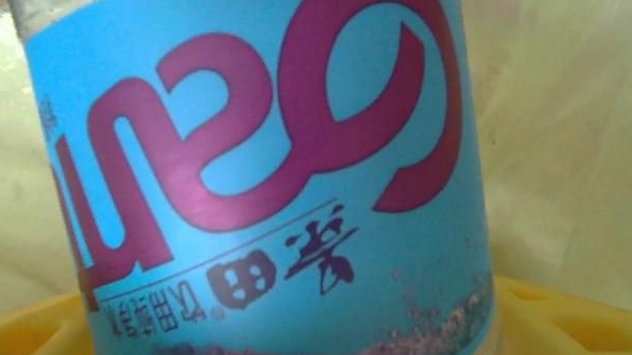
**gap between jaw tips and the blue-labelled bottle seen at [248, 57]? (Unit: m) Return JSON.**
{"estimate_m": 0.062}

